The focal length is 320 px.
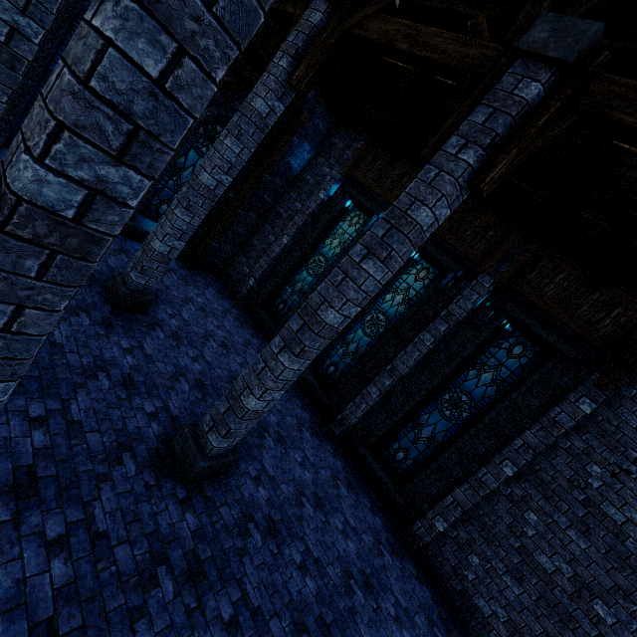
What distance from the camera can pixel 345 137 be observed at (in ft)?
35.4

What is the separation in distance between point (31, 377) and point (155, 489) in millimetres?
2245

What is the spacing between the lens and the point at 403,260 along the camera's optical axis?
409 centimetres

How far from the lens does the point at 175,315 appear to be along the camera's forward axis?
8094 mm

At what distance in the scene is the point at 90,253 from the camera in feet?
6.05

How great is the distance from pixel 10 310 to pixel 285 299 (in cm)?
945

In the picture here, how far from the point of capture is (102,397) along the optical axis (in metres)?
4.79

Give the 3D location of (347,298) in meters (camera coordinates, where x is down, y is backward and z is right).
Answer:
(-0.26, -3.99, 0.37)

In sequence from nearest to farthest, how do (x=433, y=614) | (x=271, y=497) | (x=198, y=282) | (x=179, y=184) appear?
(x=271, y=497), (x=433, y=614), (x=179, y=184), (x=198, y=282)

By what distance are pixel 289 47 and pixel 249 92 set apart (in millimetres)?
3593

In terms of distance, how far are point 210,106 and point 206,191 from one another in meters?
4.08

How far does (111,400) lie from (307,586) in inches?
160

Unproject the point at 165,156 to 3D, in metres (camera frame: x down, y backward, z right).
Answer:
(-0.89, -1.75, -0.84)

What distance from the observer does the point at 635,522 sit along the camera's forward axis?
561cm

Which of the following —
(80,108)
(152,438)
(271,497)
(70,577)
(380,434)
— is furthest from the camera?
(380,434)

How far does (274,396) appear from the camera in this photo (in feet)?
14.9

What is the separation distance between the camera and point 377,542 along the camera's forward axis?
21.9ft

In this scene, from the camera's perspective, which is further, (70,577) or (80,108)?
(70,577)

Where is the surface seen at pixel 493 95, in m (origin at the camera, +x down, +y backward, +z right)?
(-2.51, -3.57, 1.96)

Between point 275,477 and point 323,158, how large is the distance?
32.8 feet

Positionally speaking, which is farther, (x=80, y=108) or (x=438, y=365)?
(x=438, y=365)

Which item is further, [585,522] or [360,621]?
[585,522]

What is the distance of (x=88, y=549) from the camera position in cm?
330
